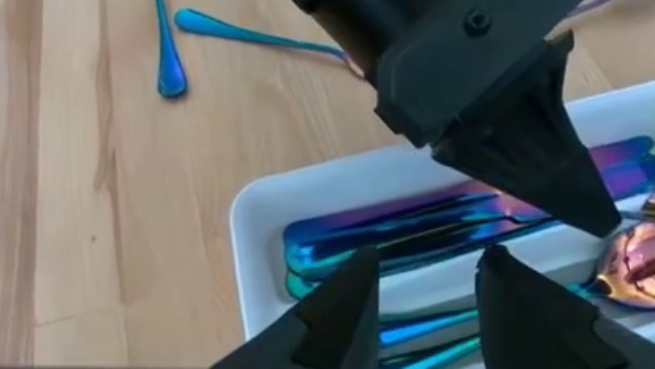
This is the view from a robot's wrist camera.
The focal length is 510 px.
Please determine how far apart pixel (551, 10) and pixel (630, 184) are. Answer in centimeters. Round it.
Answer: I'd say 22 cm.
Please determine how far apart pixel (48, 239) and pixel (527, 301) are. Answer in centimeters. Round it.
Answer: I'd say 31 cm.
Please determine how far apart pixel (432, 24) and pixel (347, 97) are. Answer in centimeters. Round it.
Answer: I'd say 24 cm.
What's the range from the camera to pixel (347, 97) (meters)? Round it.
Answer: It's roughly 0.35 m from the lens.
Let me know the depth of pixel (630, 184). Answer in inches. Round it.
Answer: Maybe 11 in.
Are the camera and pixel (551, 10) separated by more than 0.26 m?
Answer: No.
